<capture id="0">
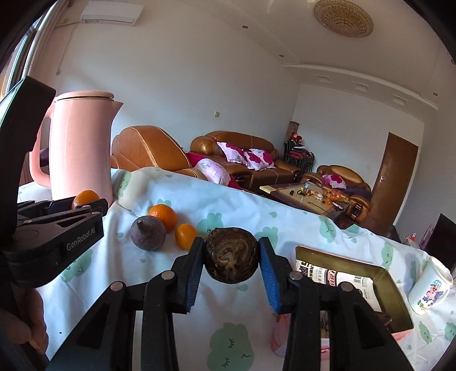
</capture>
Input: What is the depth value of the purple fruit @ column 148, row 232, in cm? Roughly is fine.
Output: 20 cm
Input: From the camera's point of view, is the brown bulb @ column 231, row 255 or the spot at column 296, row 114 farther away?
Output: the spot at column 296, row 114
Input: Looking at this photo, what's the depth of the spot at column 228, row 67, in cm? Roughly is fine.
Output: 238 cm
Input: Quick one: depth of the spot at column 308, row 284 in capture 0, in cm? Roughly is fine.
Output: 7 cm
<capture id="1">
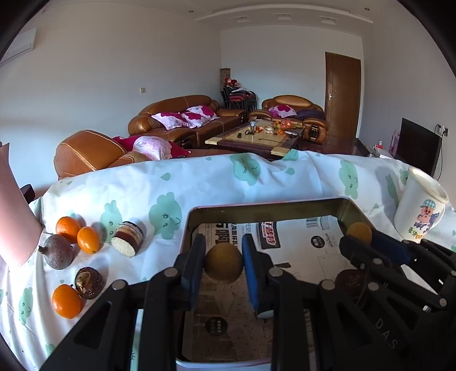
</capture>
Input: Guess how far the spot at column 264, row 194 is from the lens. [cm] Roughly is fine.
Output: 22 cm
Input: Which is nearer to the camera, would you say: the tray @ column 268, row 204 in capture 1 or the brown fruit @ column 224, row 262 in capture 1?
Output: the brown fruit
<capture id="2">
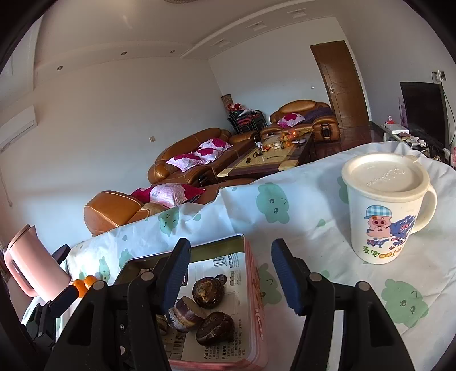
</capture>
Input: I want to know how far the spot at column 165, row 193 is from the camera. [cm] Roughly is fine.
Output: 133 cm
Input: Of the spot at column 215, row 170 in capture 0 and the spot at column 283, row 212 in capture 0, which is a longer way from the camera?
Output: the spot at column 215, row 170 in capture 0
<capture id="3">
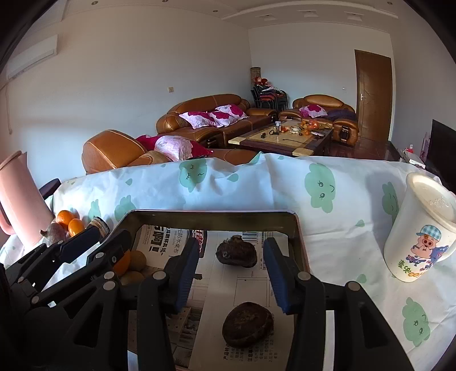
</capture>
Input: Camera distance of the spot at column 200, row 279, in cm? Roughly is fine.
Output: 16 cm
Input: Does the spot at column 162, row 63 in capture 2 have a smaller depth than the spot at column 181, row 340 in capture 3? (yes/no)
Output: no
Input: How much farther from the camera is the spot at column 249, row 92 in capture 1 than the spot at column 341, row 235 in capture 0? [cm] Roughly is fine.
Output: 336 cm
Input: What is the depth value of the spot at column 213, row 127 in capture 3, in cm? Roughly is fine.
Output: 214 cm
